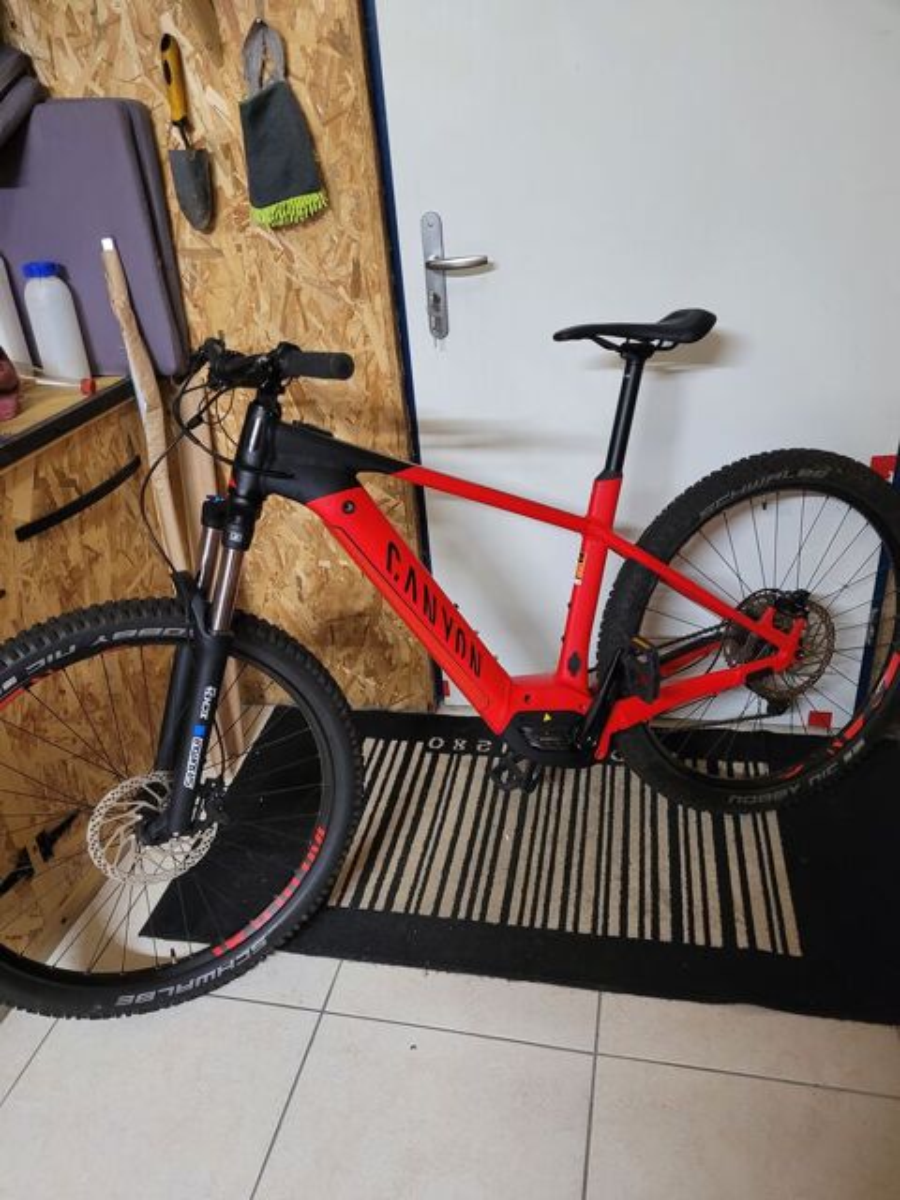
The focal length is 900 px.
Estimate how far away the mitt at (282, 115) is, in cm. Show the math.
Endpoints: (258, 19), (293, 227)
Physical span ~ 38.5 cm
Span in the image = sqrt((293 - 258)**2 + (227 - 19)**2) = 211 px
Distance = focal length * physical span / span in the image = 900 * 38.5 / 211 = 164.2 cm
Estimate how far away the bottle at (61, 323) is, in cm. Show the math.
Endpoints: (38, 260), (70, 384)
Physical span ~ 25.4 cm
Span in the image = sqrt((70 - 38)**2 + (384 - 260)**2) = 128 px
Distance = focal length * physical span / span in the image = 900 * 25.4 / 128 = 178.6 cm
